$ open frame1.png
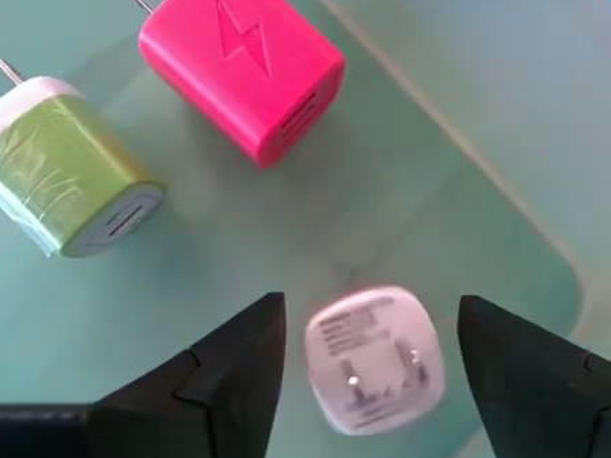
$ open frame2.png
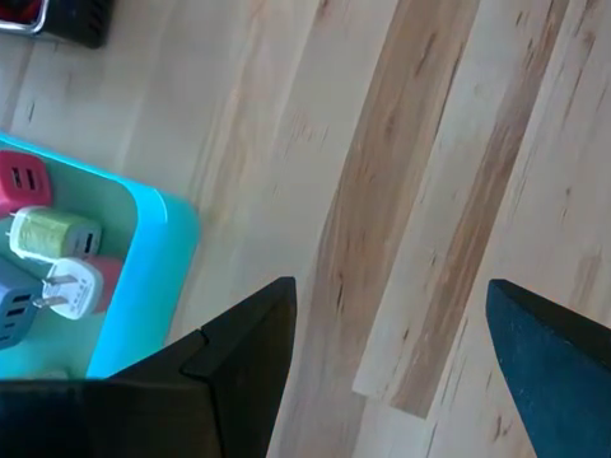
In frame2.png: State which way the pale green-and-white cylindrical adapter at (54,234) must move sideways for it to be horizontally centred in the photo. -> Right.
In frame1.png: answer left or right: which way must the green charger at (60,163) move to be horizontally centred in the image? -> Right.
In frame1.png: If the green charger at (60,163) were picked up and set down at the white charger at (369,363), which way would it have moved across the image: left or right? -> Right.
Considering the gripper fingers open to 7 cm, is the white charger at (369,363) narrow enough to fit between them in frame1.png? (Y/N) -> Y.
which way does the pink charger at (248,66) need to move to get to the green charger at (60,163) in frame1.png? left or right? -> Left.
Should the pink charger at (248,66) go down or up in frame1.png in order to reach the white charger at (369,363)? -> Down.
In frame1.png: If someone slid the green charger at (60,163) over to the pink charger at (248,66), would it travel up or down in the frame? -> Up.
